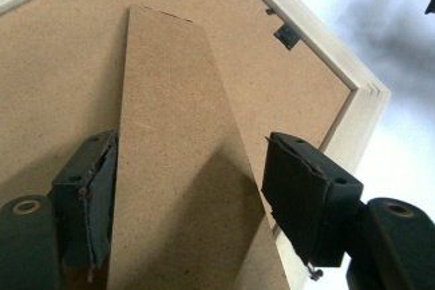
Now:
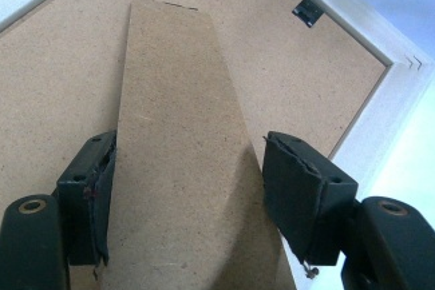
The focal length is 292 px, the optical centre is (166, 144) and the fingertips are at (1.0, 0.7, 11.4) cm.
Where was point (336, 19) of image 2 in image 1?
[310, 45]
